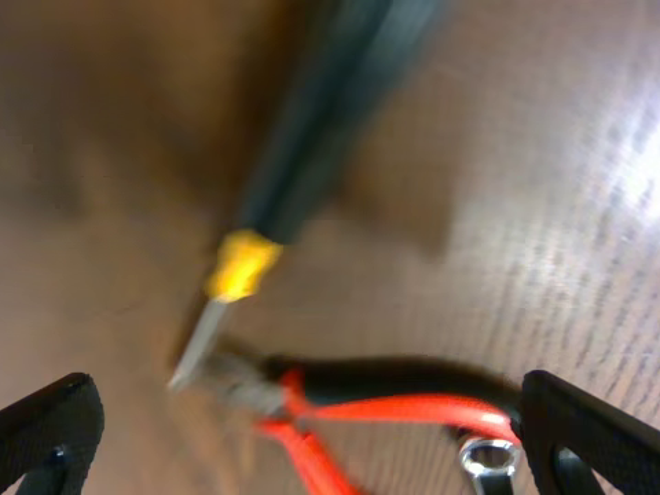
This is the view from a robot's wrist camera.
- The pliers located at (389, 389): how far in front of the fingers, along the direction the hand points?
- About 3.8 centimeters
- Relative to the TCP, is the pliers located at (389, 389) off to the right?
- Yep
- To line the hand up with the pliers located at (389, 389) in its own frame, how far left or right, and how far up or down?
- Right by 2.8 centimeters and down by 2.9 centimeters
